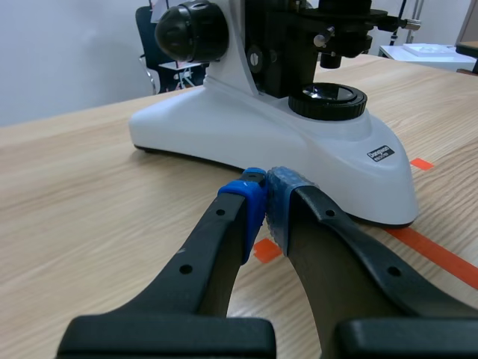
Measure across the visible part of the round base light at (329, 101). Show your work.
Actual size ~ 6.2 cm
Edge pixels: (288, 99), (365, 104)
Size in the image = sqrt((365 - 288)**2 + (104 - 99)**2) = 77 px
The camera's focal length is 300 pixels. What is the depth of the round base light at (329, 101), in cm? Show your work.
Distance from the camera = focal length * actual size / size in the image = 300 * 6.2 / 77 = 24.2 cm
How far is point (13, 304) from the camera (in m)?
0.184
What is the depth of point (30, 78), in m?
1.063
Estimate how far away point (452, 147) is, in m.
0.350
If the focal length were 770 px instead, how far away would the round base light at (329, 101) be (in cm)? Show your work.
Distance from the camera = focal length * actual size / size in the image = 770 * 6.2 / 77 = 62.0 cm
